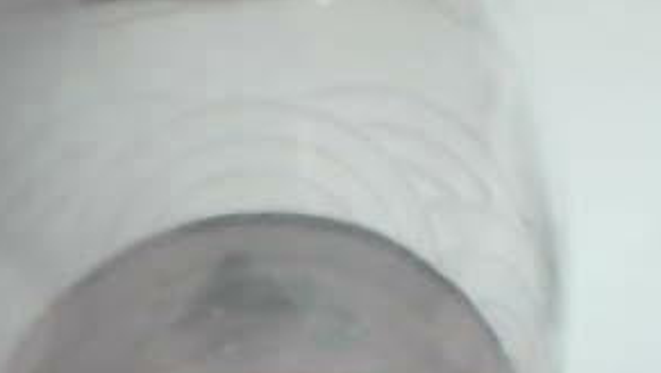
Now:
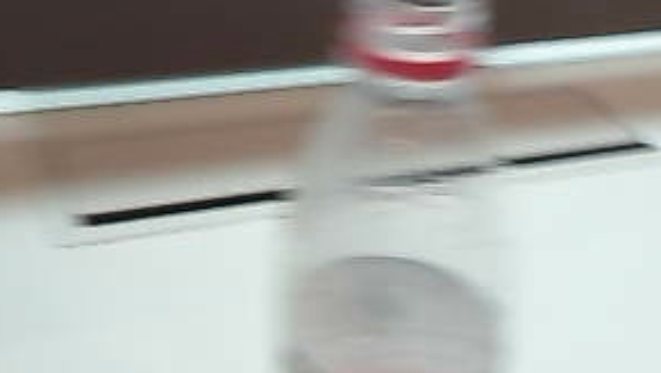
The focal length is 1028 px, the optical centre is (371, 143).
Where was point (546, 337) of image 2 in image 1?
[546, 160]
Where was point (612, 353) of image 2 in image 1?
[642, 177]
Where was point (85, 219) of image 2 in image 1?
out of view
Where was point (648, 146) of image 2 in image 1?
out of view
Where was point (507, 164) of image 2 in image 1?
out of view
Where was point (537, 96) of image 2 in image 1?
out of view
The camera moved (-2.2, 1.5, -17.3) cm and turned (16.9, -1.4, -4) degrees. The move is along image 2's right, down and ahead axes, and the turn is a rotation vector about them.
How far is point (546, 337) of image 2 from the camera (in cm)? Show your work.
Same point in image 1: (546, 160)
Lens distortion: small
Without the rotation = (546, 160) rotated by (-16.9, 1.4, 4) degrees = (569, 489)
Disparity in y = 489 − 337 = 152 px
Pixels from centre = 489 − 143 = 346 px
Depth = (focal length × move down − pixels from centre × move ahead) / disparity = (1028 × 1.5 − 346 × (-17.3)) / 152 = (1542 − (-5985.8)) / 152 = 7527.8 / 152 = 49.5 cm
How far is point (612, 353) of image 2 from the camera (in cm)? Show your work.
Same point in image 1: (642, 177)
Lens distortion: small
Without the rotation = (642, 177) rotated by (-16.9, 1.4, 4) degrees = (672, 516)
Disparity in y = 516 − 353 = 163 px
Pixels from centre = 516 − 143 = 373 px
Depth = (focal length × move down − pixels from centre × move ahead) / disparity = (1028 × 1.5 − 373 × (-17.3)) / 163 = (1542 − (-6452.9)) / 163 = 7994.9 / 163 = 49.0 cm
